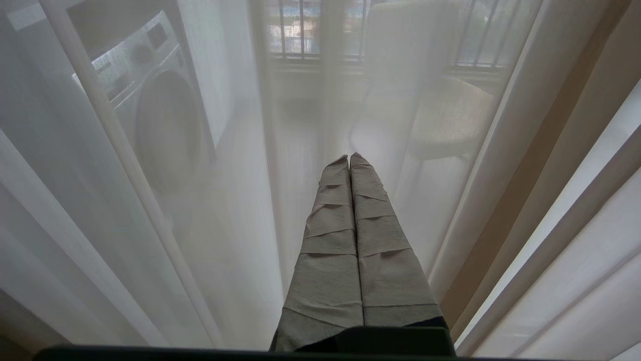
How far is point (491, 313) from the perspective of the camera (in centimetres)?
64.6

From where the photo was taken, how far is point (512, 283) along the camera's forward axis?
22.01 inches
